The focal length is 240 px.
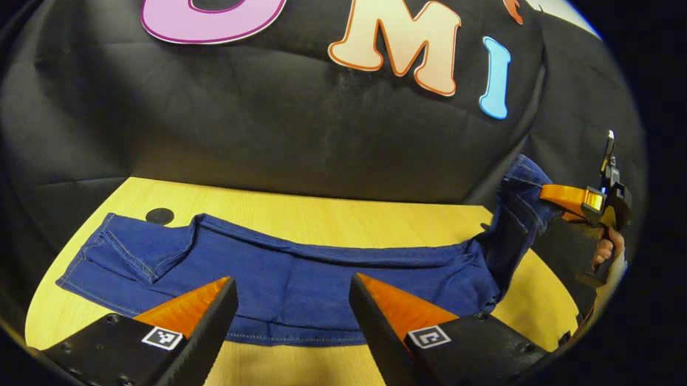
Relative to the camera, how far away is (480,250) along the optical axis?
0.456 m

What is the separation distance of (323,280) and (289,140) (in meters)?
0.297

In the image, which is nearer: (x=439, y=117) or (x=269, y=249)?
(x=269, y=249)

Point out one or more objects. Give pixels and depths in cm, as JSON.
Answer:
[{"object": "light wooden table", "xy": [295, 207], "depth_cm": 49.0}]

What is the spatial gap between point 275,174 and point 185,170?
0.645 feet

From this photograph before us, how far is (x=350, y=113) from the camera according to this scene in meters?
0.442

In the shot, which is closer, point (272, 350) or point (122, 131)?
point (272, 350)

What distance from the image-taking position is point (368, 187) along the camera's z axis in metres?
0.568

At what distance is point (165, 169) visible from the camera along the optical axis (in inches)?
15.61

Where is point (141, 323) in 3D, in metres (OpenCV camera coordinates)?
(-0.077, 0.064, 0.055)

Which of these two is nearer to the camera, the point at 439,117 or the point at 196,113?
the point at 196,113

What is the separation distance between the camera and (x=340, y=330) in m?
0.248

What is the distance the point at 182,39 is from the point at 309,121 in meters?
0.304

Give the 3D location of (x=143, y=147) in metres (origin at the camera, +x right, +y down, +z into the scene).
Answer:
(-0.403, -0.103, 0.348)

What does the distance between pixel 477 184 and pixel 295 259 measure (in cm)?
63.1

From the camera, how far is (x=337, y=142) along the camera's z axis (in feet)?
1.549

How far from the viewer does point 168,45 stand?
249 millimetres

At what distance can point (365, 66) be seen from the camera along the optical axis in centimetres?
39.0
